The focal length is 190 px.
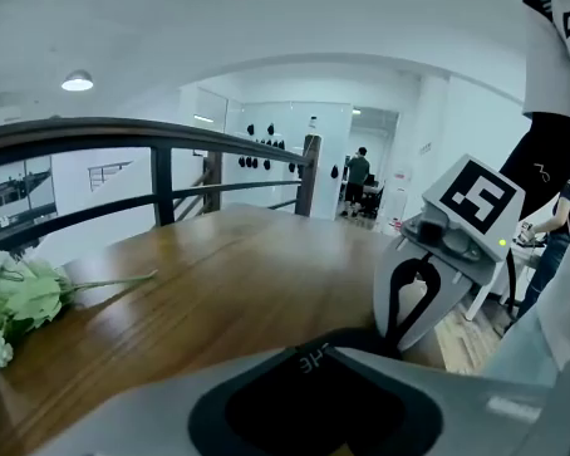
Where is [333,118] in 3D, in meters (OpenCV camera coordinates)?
(0.884, -2.152, 3.435)

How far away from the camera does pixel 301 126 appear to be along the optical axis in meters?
3.668

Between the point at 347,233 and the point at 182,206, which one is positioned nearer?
the point at 347,233

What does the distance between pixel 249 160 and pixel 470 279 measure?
448.3cm

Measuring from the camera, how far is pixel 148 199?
557 millimetres

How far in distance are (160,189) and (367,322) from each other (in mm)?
682

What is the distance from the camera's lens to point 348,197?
160.11 inches

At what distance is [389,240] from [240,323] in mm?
486

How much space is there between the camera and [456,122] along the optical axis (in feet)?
4.137

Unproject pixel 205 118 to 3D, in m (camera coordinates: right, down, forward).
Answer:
(-1.569, -2.146, 3.452)

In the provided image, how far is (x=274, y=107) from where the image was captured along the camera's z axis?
374.5 centimetres

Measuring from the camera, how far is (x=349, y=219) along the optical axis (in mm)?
3974

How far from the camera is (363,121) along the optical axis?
3.737 meters

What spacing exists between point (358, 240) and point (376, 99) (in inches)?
146.86

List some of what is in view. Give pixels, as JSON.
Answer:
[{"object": "case", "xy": [311, 363]}]

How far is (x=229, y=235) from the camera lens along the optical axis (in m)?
0.436

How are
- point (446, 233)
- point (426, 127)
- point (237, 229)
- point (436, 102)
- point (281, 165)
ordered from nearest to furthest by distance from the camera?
point (446, 233) → point (237, 229) → point (436, 102) → point (426, 127) → point (281, 165)

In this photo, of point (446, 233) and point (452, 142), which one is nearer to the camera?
point (446, 233)
